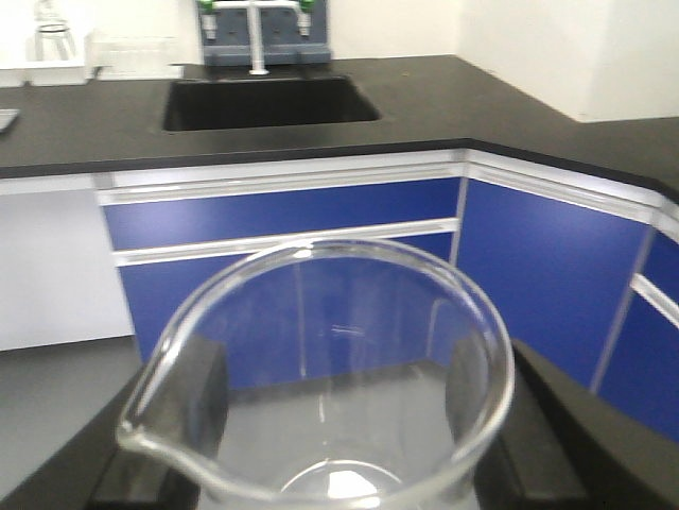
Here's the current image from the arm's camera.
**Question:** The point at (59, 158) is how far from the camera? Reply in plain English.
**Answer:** About 99.8 cm.

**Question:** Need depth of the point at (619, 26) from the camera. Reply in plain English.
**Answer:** That's 109.9 cm.

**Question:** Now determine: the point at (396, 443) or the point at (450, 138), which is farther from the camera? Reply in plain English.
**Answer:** The point at (450, 138), I'd say.

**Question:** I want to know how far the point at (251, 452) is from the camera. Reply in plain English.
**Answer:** 11.4 cm, roughly.

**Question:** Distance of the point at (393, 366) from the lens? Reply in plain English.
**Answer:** Estimated at 12.9 cm.

